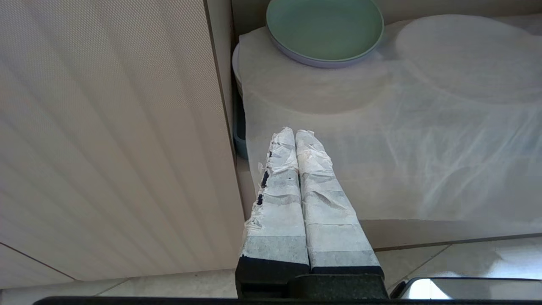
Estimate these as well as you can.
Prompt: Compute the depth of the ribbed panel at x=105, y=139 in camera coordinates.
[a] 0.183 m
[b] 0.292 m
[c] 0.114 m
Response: b

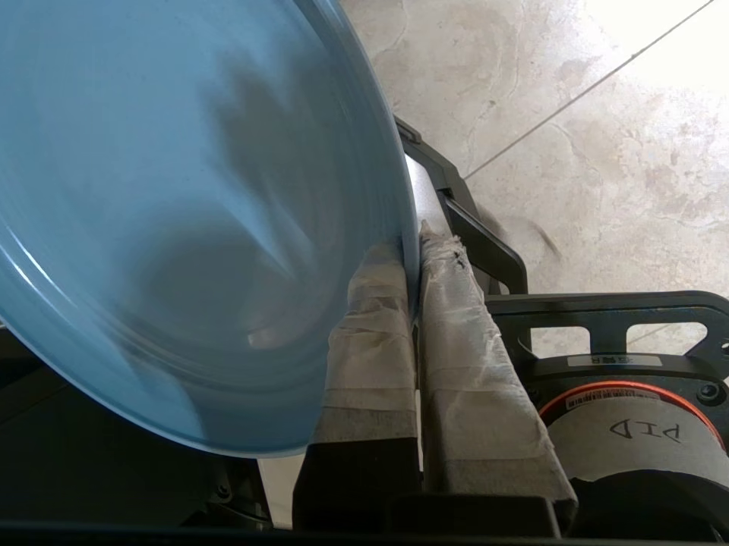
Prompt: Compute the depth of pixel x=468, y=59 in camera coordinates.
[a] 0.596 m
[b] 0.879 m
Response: a

